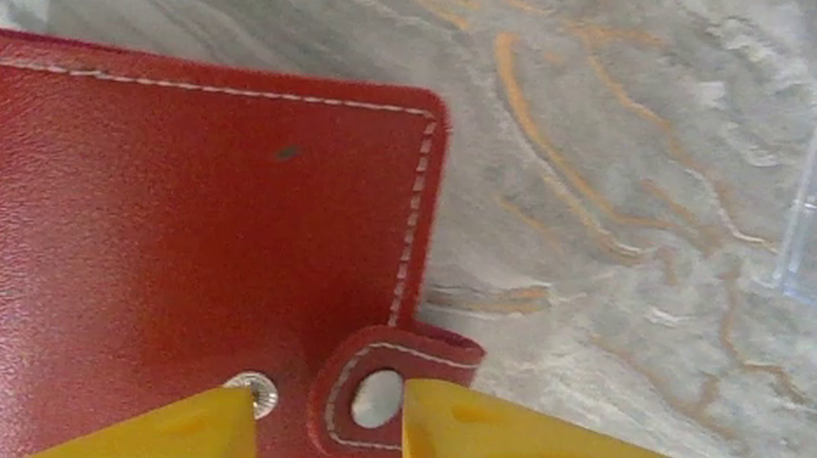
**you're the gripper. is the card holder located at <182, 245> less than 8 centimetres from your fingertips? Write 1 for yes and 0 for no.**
1

